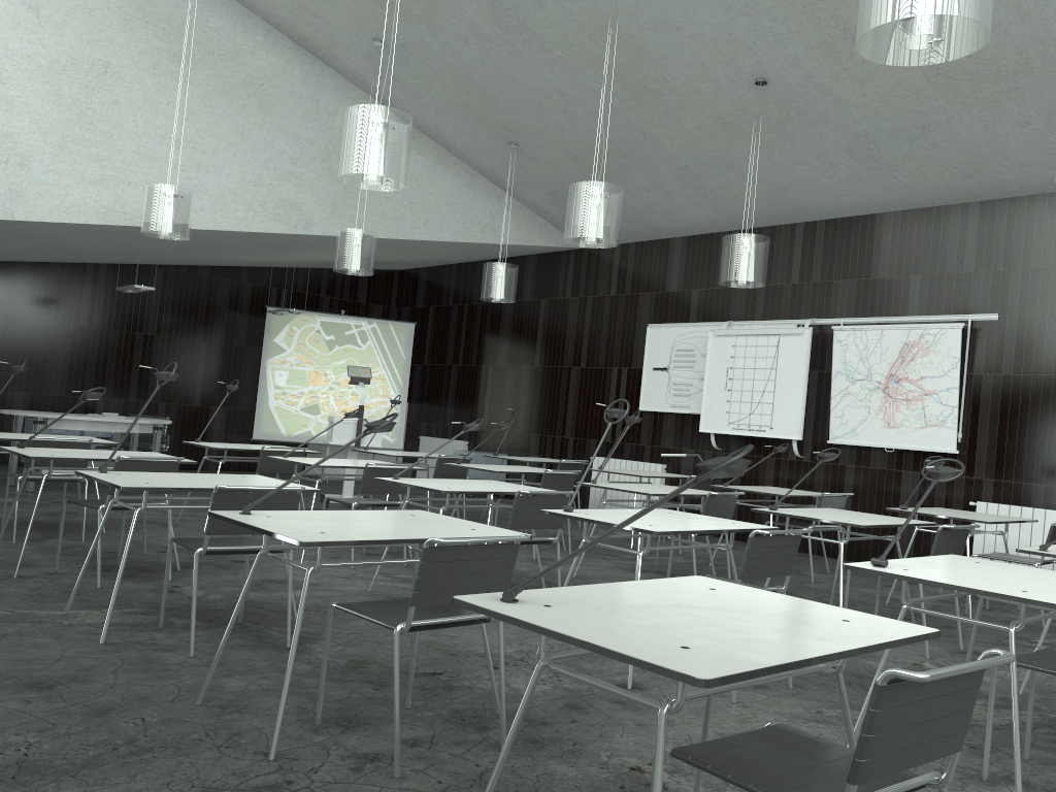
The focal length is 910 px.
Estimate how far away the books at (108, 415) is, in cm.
923.5
